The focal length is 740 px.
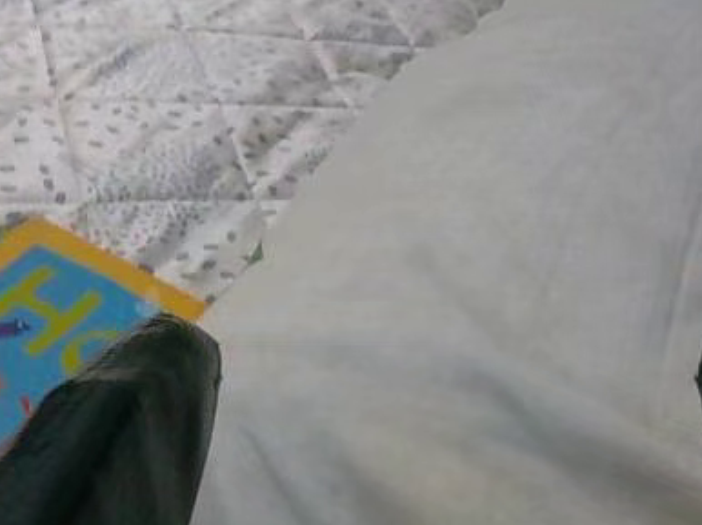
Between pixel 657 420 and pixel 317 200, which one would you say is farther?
pixel 317 200

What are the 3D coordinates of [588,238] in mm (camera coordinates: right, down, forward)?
(68, -7, 207)

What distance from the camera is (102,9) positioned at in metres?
0.58

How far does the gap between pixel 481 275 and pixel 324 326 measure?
0.155ft

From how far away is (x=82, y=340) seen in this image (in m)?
0.34

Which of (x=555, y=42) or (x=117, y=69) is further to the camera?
(x=117, y=69)

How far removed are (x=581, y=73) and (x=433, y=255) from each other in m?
0.12

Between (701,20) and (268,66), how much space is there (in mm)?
334

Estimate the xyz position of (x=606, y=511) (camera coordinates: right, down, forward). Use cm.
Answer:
(5.6, 5.5, 15.5)

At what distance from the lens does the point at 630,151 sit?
0.23 meters

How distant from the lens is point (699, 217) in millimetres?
206

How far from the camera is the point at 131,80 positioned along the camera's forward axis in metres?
0.52

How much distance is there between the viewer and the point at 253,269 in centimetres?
26.4

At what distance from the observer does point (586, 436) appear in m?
0.16

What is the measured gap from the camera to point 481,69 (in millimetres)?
324

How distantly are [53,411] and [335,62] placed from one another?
55.0 centimetres

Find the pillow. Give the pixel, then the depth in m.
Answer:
(551, 349), 0.182 m

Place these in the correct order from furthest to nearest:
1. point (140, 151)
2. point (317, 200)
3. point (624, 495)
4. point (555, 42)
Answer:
point (140, 151) > point (555, 42) > point (317, 200) > point (624, 495)
